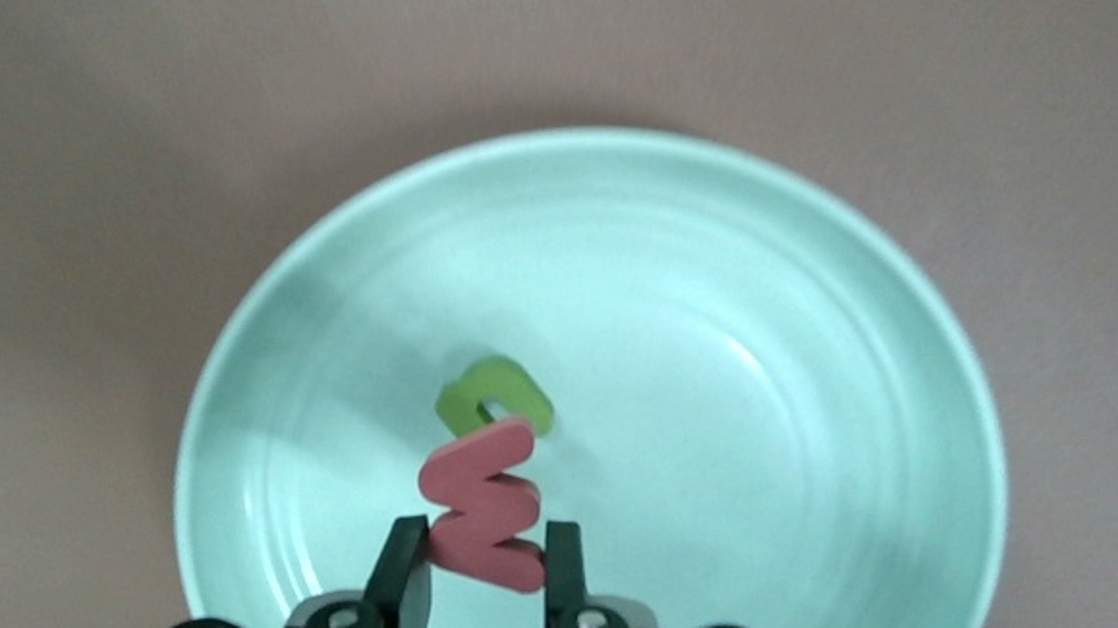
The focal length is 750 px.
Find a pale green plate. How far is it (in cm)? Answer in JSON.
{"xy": [773, 449], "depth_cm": 19.2}
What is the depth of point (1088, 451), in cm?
19.9
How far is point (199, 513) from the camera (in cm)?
18.0
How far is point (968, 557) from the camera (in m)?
0.179
